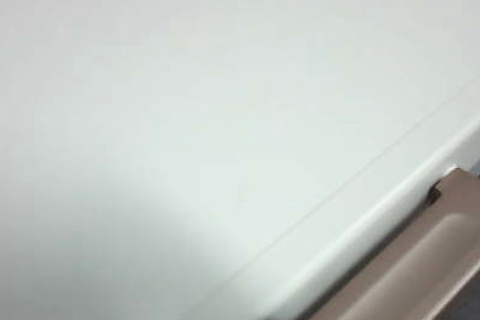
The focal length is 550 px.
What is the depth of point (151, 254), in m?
0.14
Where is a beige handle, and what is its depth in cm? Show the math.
Position in the image: (413, 274)
Endpoints: (388, 248), (446, 304)
Size in pixels = √((446 - 388)² + (304 - 248)²) = 81 px
Actual size ≈ 2.2 cm
Distance = focal length × actual size / size in pixels = 550 × 2.2 / 81 = 14.9 cm
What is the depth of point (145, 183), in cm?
15.4
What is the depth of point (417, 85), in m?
0.17
